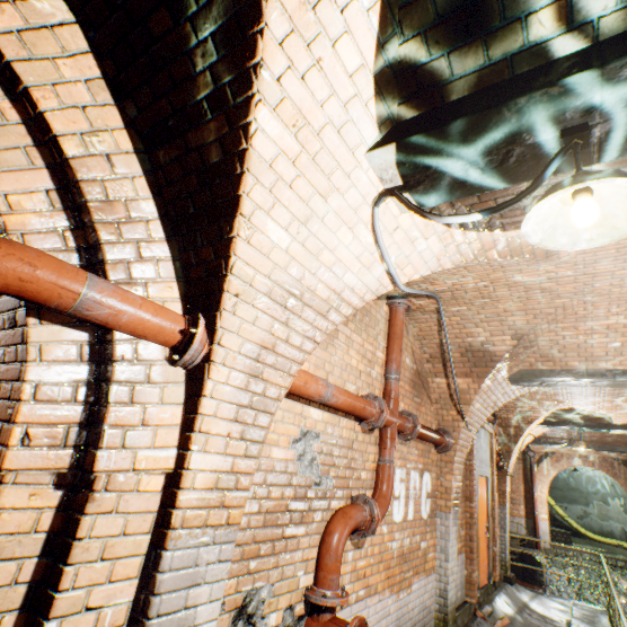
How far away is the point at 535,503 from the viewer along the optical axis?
52.6ft

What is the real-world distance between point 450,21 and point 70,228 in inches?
77.2

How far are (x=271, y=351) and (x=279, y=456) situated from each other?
0.99 metres

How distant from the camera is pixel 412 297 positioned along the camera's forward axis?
4.61m

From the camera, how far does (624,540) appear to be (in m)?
19.5

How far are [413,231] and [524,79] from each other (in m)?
1.12

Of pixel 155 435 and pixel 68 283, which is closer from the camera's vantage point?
pixel 68 283

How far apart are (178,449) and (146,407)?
1.01 ft

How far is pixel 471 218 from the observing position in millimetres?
1821

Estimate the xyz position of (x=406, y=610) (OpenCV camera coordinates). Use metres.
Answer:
(1.15, 3.65, 4.34)

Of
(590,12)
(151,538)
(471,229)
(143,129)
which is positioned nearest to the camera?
(590,12)

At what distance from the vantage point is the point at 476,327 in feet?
15.9

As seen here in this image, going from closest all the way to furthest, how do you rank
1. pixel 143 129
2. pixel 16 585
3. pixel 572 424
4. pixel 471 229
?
1. pixel 16 585
2. pixel 143 129
3. pixel 471 229
4. pixel 572 424

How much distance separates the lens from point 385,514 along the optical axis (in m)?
3.73

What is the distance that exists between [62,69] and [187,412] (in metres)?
1.73

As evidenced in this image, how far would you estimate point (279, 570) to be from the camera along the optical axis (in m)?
2.66

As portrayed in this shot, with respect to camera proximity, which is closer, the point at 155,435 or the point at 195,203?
the point at 155,435

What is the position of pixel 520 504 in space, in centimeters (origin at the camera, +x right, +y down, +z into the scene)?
(987, 911, 1661)

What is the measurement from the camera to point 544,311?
13.9 feet

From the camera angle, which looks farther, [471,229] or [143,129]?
[471,229]

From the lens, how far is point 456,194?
7.12 ft

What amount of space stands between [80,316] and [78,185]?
0.61 m

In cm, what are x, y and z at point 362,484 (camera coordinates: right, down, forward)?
(53, 181, 376)
